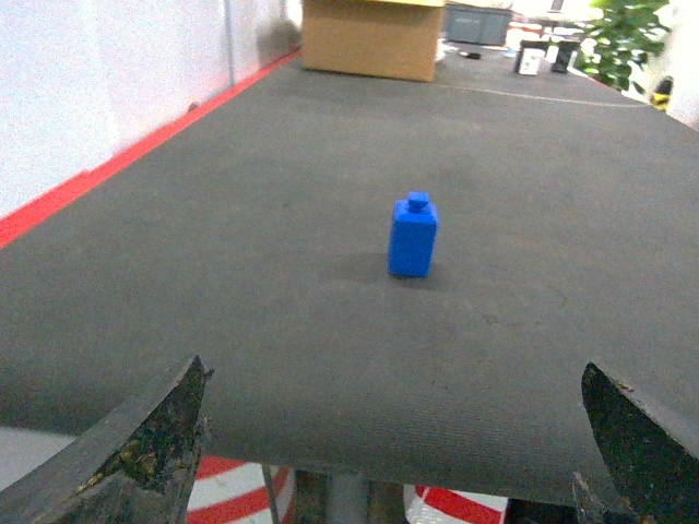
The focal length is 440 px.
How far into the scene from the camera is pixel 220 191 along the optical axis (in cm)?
65.1

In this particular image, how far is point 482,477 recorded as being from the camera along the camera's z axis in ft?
1.119

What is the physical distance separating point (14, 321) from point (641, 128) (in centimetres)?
145.6

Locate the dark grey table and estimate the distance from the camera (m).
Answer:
(273, 165), 0.752 m

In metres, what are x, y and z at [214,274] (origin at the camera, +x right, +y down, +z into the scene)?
(-0.158, 0.000, 0.476)

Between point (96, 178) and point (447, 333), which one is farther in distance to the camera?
point (96, 178)

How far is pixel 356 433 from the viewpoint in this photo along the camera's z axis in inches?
13.44

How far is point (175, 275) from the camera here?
0.470 m

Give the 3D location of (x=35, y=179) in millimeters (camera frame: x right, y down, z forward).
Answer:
(-450, -133, 603)

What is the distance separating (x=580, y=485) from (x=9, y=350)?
447 millimetres

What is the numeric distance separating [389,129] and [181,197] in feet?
1.767

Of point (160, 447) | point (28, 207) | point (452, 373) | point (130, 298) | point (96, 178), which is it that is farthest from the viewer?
point (96, 178)

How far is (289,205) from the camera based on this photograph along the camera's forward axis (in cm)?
62.8

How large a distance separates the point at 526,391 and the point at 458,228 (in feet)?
0.944

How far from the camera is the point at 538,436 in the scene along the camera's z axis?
0.342 m

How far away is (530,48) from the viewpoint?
186.7 centimetres

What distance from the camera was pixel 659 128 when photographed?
1.238 meters
